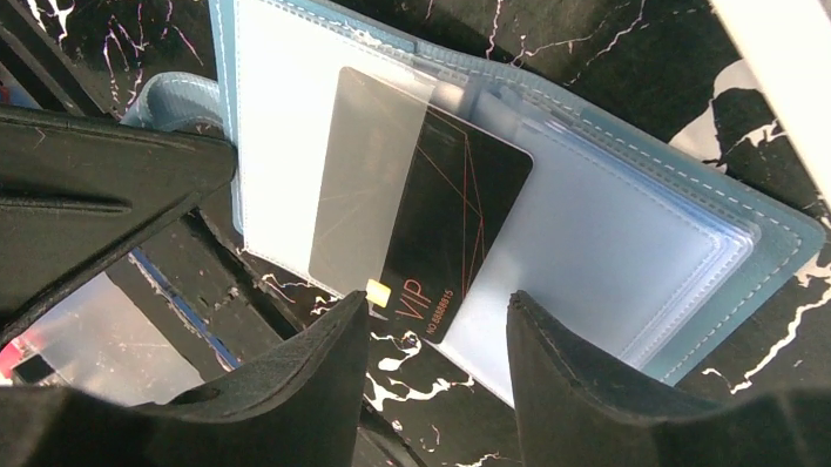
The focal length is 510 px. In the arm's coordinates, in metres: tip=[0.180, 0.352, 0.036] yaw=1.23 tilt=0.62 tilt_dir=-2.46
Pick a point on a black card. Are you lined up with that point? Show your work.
Black card: at (465, 170)
Where the gripper would land, going straight down: (449, 285)
Offset right in the image ~ 0.006 m
Offset up in the image ~ 0.040 m
Image right, in the arm's axes = (cos(yaw), sin(yaw)) = (cos(1.23), sin(1.23)) = (0.334, 0.942)
Image up, in the arm's axes = (-sin(yaw), cos(yaw)) = (-0.942, 0.334)
Move = offset right * image right + offset up * image up = 0.006 * (0.334, 0.942) + 0.040 * (-0.942, 0.334) = (-0.036, 0.019) m
Target = tip + move = (0.180, 0.352) + (-0.036, 0.019) = (0.144, 0.371) m
Length of the move = sqrt((-0.036)**2 + 0.019**2) = 0.041 m
Lined up (within 0.02 m)? 0.041 >= 0.02, so no
